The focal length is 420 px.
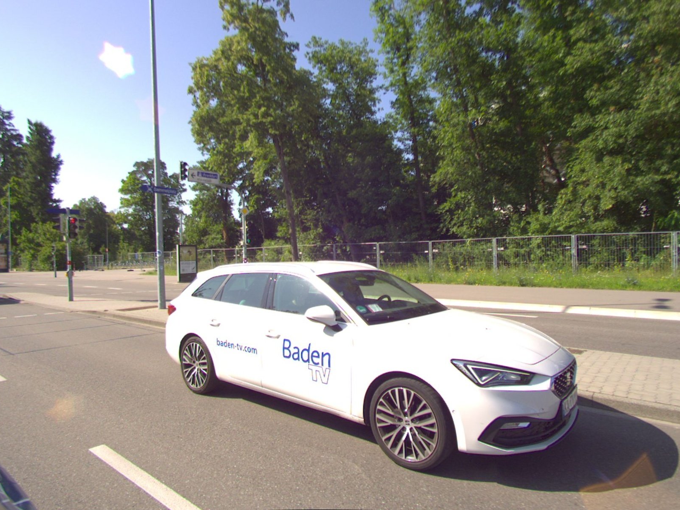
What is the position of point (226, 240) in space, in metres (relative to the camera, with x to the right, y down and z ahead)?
(-10.70, -1.33, 39.38)

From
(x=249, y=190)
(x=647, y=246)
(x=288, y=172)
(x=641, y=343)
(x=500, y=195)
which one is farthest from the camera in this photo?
(x=249, y=190)

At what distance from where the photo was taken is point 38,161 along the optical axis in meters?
69.1

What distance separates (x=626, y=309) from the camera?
1130 centimetres

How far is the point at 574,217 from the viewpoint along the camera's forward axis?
21.0 metres

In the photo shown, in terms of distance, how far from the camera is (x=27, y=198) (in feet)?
222

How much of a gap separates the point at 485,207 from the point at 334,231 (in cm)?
1424

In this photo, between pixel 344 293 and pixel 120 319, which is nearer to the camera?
pixel 344 293

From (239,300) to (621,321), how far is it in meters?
9.37

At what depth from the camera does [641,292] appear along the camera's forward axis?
14.6m

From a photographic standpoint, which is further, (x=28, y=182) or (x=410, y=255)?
(x=28, y=182)

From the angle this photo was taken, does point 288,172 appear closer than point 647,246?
No

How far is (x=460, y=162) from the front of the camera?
23.6 metres

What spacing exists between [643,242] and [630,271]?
176 inches

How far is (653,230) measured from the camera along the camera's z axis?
20272mm

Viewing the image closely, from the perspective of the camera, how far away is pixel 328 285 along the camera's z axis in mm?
5147

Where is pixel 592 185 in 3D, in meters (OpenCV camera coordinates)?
(12.13, -3.25, 20.89)

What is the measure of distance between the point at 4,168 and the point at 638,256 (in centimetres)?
9651

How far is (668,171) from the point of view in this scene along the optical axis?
19.0 metres

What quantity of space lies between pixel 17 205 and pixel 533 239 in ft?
269

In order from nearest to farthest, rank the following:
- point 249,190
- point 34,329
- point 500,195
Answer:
point 34,329 → point 500,195 → point 249,190

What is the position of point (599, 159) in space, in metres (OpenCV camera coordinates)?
(12.24, -4.39, 20.53)

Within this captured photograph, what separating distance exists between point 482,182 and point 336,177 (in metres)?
10.6
